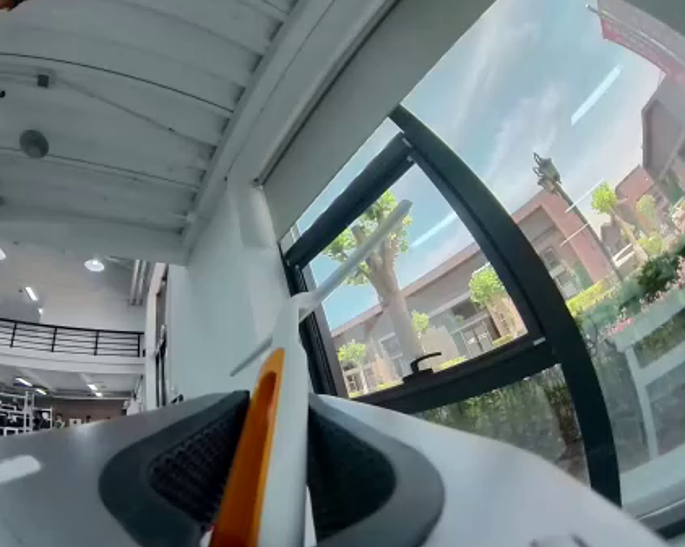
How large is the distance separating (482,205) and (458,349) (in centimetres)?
46.3

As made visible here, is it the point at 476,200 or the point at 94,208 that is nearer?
the point at 476,200

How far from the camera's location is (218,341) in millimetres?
1298

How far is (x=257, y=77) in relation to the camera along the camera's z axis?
1172 mm

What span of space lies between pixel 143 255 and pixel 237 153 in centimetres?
132.0

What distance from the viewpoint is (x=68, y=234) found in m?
1.24

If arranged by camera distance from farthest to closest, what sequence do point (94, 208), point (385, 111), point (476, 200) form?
point (94, 208) > point (385, 111) > point (476, 200)

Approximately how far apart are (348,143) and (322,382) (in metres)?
1.10

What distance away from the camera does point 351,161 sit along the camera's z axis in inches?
44.26

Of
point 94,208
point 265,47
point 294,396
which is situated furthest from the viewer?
point 94,208

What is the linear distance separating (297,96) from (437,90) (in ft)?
2.59

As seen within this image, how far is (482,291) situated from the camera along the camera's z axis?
79.6cm

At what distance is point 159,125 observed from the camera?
1.20 meters

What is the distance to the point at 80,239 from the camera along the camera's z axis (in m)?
1.32

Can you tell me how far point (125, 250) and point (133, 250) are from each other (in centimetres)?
7.5

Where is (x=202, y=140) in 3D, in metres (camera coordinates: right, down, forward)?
(-0.958, -0.977, 1.429)

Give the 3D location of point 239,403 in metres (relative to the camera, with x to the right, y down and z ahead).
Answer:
(-0.040, 0.054, 0.087)

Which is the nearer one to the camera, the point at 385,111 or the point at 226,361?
the point at 385,111

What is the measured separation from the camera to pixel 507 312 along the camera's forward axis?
731mm

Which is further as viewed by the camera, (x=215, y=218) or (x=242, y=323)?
(x=215, y=218)

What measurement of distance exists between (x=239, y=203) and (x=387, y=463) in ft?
5.05

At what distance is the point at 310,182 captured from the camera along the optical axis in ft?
4.03

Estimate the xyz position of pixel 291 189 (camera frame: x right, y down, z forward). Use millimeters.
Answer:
(-281, -490, 1346)
